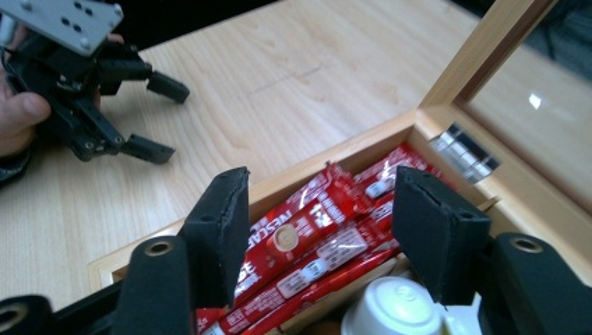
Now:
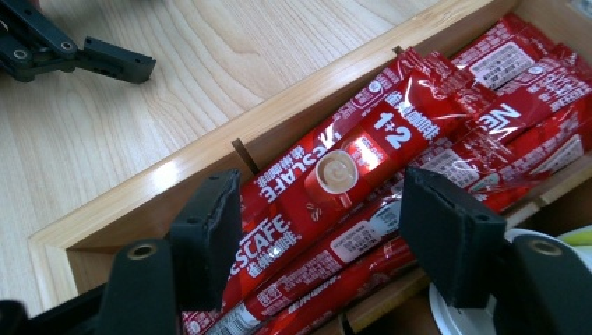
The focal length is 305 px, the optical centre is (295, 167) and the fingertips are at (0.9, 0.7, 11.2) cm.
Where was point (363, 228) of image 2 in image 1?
[298, 275]
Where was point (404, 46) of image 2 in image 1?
[332, 161]
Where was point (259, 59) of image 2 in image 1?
[250, 152]
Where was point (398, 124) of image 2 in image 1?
[323, 212]
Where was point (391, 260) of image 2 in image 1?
[315, 294]
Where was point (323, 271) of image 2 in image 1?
[271, 302]
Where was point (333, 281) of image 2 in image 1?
[277, 309]
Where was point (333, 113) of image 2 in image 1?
[288, 199]
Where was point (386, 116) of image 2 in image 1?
[317, 206]
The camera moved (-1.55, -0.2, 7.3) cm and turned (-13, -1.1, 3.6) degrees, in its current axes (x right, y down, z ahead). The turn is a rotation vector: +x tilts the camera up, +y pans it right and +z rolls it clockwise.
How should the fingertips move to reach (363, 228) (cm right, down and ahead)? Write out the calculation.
In image 1: (298, 275)
Lens distortion: small
Corrected for the turn = (298, 275) rotated by (13, 1.1, -3.6) degrees = (308, 201)
Shift in x = 308 - 363 = -55 px
Pixels from centre = 308 - 295 = 13 px
Depth = (focal length × move right - pixels from centre × move ahead) / shift = (305 × (-1.55) - 13 × 7.3) / (-55) = (-472.75 - 94.9) / (-55) = -567.65 / (-55) = 10.3 cm
Right of the camera = (x - centre x) × depth / focal length = (363 - 295) × 10.3 / 305 = 2.3 cm
Down from the camera = (y - centre y) × depth / focal length = (228 - 167) × 10.3 / 305 = 2.1 cm
Offset = (right, down, depth) - fingertips = (2.3, 2.1, 10.3) - (0.9, 0.7, 11.2) = (1.4, 1.4, -0.9) cm
Is that point where the fingertips would close? maybe
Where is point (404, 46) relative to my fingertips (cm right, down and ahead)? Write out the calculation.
In image 1: (332, 161)
Lens distortion: small
Corrected for the turn = (332, 161) rotated by (13, 1.1, -3.6) degrees = (337, 88)
Shift in x = 337 - 404 = -67 px
Pixels from centre = 337 - 295 = 42 px
Depth = (focal length × move right - pixels from centre × move ahead) / shift = (305 × (-1.55) - 42 × 7.3) / (-67) = (-472.75 - 306.6) / (-67) = -779.35 / (-67) = 11.6 cm
Right of the camera = (x - centre x) × depth / focal length = (404 - 295) × 11.6 / 305 = 4.1 cm
Down from the camera = (y - centre y) × depth / focal length = (46 - 167) × 11.6 / 305 = -4.6 cm
Offset = (right, down, depth) - fingertips = (4.1, -4.6, 11.6) - (0.9, 0.7, 11.2) = (3.2, -5.3, 0.4) cm
Is that point where the fingertips would close? no
